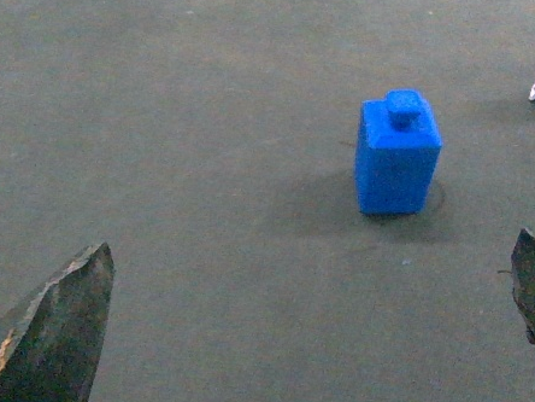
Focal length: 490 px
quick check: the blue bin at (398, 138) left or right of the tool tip Right
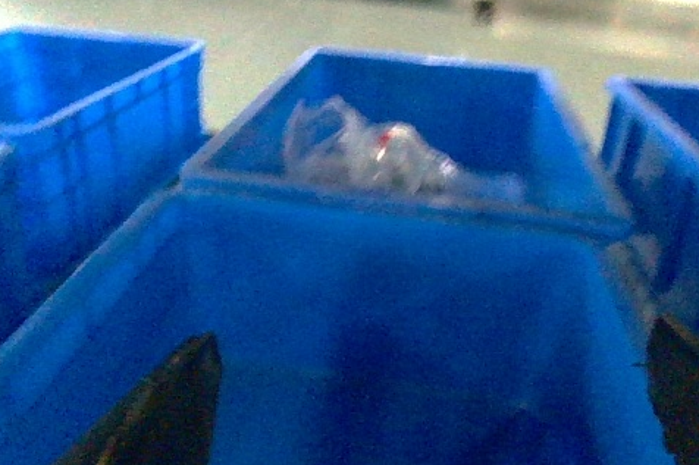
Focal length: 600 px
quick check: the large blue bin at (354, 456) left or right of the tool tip Left
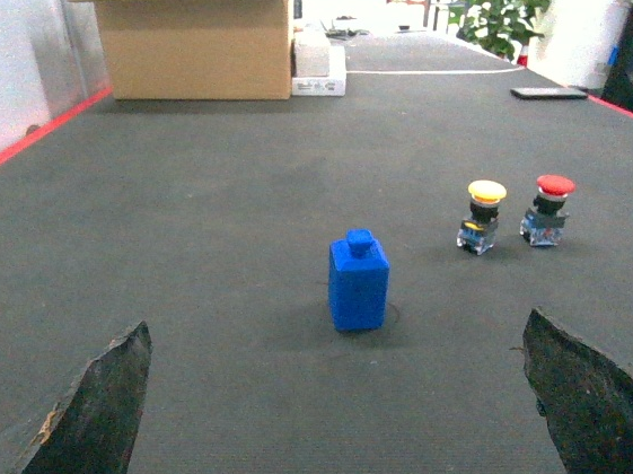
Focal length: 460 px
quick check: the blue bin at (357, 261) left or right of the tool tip Right
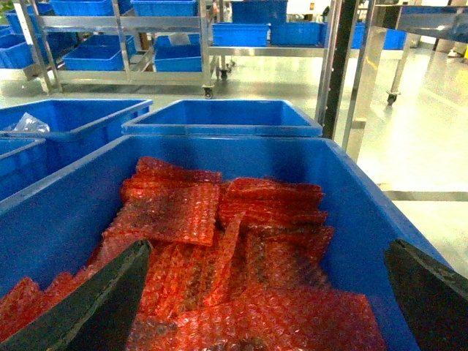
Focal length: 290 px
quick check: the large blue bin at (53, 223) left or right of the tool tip Left
